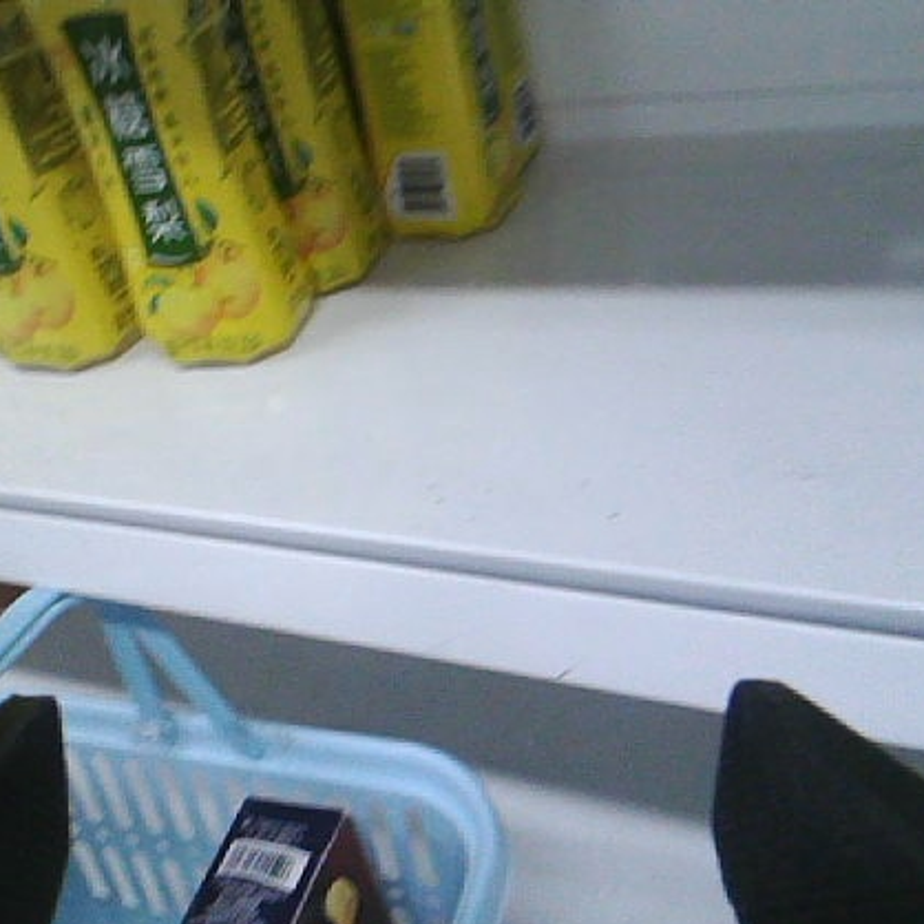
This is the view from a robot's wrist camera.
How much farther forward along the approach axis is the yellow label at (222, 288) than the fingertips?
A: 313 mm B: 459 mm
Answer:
A
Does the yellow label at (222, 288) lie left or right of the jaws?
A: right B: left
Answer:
B
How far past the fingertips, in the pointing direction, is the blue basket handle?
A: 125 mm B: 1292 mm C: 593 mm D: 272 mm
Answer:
D
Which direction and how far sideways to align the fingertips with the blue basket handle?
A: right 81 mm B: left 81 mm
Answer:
B
